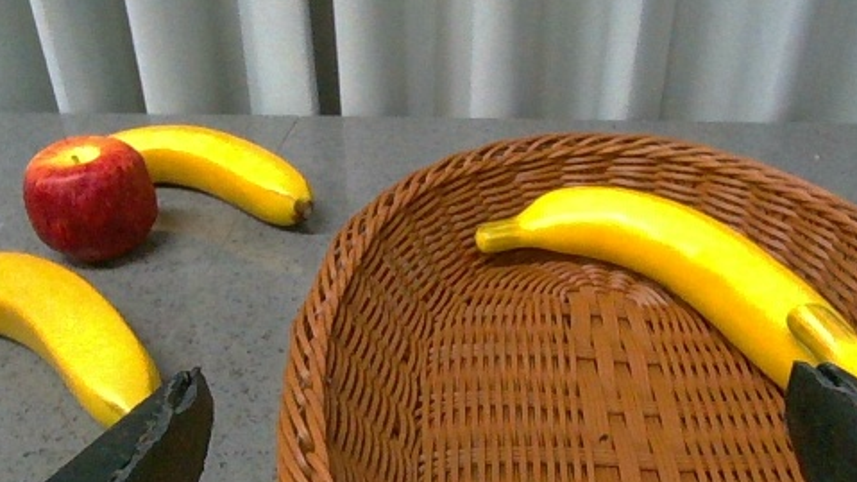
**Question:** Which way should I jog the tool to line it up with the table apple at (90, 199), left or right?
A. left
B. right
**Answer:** A. left

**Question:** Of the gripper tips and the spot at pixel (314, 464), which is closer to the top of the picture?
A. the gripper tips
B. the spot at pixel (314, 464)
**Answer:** A. the gripper tips

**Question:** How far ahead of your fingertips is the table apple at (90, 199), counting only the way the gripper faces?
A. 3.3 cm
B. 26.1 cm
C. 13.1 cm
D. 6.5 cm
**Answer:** B. 26.1 cm

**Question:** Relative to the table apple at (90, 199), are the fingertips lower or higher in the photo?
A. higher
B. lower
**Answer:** B. lower

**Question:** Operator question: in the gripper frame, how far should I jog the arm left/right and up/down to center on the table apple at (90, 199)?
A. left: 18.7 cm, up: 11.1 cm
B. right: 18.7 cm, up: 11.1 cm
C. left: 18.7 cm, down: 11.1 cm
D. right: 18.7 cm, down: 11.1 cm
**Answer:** C. left: 18.7 cm, down: 11.1 cm

